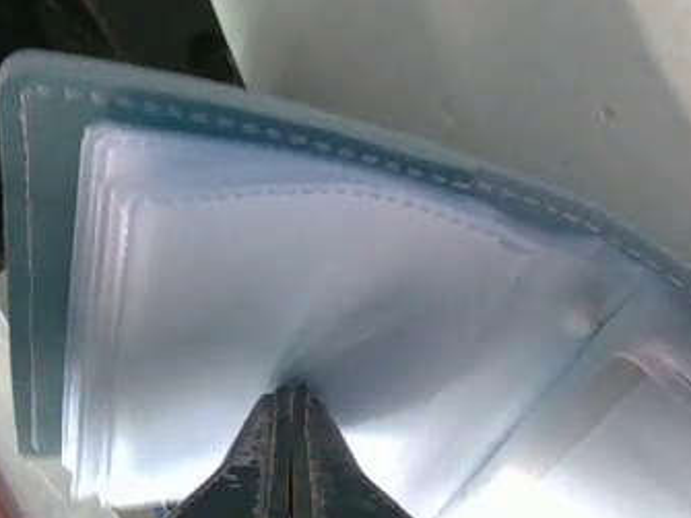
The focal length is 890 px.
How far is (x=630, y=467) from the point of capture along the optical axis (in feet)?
0.447

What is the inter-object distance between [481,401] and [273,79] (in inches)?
2.94

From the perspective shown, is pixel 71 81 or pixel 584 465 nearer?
pixel 71 81

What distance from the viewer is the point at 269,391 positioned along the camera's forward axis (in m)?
0.142

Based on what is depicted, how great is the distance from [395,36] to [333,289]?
0.141 ft

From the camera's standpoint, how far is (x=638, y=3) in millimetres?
110

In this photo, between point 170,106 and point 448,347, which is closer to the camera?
point 170,106

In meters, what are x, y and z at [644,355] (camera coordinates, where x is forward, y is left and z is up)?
(0.125, -0.042, -0.014)

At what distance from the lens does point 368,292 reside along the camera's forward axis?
0.132m

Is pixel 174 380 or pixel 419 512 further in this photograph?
pixel 419 512

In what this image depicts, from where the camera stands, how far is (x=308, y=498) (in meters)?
0.096

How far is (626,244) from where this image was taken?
0.401 ft

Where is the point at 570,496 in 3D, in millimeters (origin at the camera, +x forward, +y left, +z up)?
(148, -37, -40)

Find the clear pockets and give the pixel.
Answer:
(244,269)

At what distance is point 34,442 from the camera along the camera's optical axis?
6.04 inches

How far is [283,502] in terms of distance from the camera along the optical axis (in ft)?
0.317

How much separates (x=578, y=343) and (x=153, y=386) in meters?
0.065

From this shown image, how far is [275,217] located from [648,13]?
0.175 feet
